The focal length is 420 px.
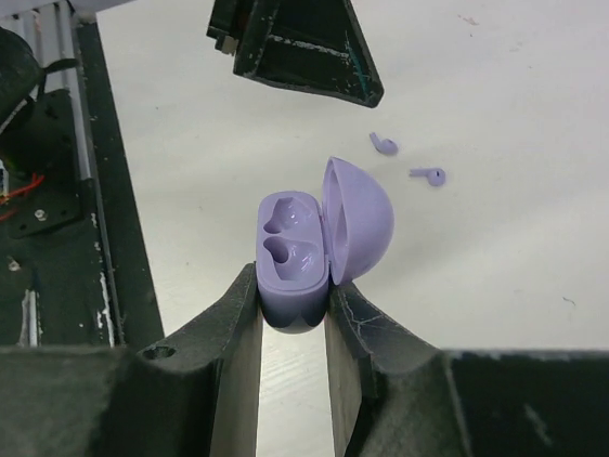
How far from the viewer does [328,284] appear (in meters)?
0.121

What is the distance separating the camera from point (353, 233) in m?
0.110

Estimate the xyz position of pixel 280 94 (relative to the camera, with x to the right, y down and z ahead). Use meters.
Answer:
(-0.027, -0.149, 0.469)

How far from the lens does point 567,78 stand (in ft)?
1.457

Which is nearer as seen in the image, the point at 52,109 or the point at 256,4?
the point at 256,4

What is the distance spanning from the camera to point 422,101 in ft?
1.458

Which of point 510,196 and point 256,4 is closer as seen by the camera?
point 256,4

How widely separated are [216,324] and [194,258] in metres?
0.296

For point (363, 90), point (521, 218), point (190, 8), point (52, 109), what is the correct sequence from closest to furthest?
point (363, 90) < point (521, 218) < point (52, 109) < point (190, 8)

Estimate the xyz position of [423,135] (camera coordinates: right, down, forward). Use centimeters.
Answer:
(11.8, -9.3, 42.2)

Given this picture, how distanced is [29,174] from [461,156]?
16.89 inches

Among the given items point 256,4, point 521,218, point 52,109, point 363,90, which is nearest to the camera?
point 256,4

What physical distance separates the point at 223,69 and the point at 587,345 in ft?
1.483

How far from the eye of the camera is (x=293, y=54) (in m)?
0.210

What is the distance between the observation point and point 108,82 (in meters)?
0.514

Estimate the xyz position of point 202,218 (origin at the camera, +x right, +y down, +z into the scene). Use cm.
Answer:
(-9.7, -1.0, 39.8)

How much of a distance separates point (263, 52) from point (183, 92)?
0.316 meters

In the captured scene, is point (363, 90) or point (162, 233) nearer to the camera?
point (363, 90)

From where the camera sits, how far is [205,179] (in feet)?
1.380

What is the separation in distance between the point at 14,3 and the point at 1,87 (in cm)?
36.9

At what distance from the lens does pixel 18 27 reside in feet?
1.925

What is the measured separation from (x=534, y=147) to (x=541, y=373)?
430 millimetres

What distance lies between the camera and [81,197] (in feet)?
1.363
